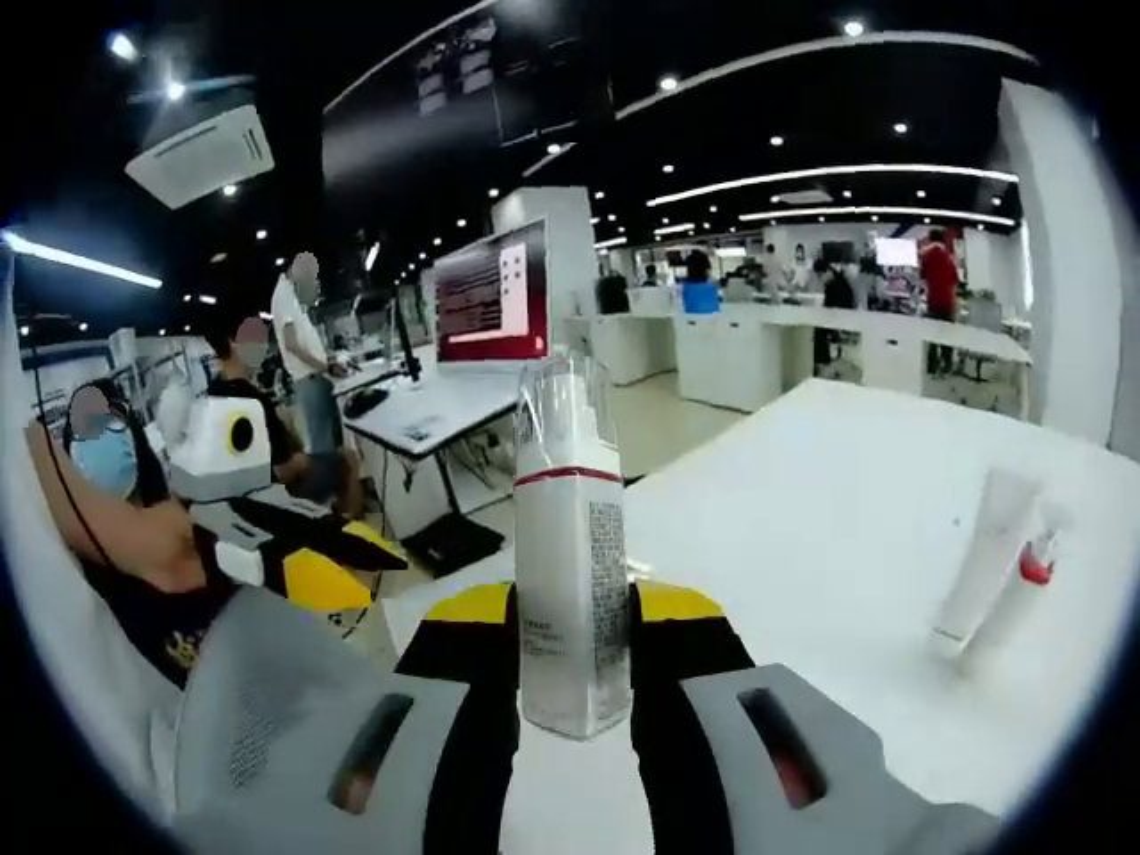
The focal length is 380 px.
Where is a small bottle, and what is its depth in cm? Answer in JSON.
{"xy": [572, 586], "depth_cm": 9.3}
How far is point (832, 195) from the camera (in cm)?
373.5
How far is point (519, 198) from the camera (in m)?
4.148
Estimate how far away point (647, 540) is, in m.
0.454
